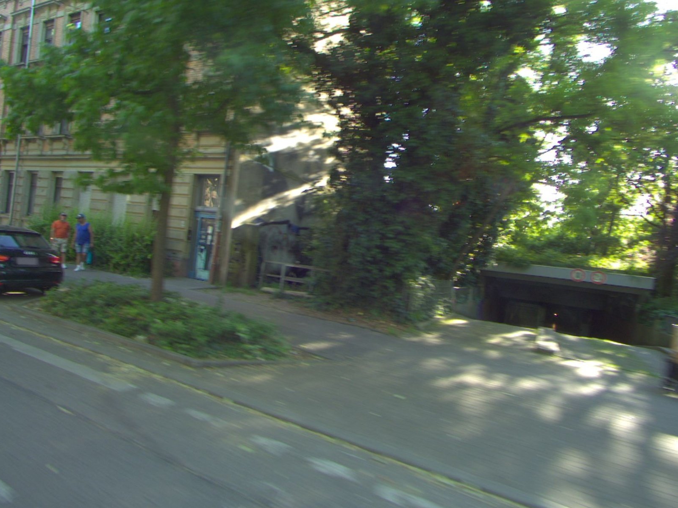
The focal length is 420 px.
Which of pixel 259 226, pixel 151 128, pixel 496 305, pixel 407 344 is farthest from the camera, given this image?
pixel 496 305

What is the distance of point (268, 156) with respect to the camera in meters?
6.68

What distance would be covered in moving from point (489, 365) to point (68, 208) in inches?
704

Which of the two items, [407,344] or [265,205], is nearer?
[407,344]

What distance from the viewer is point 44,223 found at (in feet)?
51.5

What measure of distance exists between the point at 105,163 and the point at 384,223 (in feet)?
21.6

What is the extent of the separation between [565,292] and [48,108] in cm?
3091

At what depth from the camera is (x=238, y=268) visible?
14015 mm

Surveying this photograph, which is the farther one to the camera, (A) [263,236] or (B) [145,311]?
(A) [263,236]

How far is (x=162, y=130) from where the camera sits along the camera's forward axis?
569 cm

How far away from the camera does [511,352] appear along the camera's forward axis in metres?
9.16

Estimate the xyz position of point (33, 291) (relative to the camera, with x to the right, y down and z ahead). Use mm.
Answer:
(-7193, 846, 9669)

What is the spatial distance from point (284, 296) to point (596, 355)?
830cm

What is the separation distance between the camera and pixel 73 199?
57.7ft

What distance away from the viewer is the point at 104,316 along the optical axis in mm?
6707

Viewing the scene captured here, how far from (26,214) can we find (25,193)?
0.92 meters

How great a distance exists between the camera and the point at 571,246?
95.2 feet

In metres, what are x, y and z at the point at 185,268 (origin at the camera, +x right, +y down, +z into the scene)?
(-5.40, 0.49, 14.57)

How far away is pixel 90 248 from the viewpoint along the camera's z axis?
43.8 ft

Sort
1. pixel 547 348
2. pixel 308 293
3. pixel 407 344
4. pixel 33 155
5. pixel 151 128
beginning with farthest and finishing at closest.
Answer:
pixel 33 155 > pixel 308 293 > pixel 547 348 > pixel 407 344 > pixel 151 128

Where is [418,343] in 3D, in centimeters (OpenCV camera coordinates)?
(168, 184, 885)

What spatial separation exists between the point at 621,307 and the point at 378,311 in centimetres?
1999

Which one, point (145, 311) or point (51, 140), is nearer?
point (145, 311)
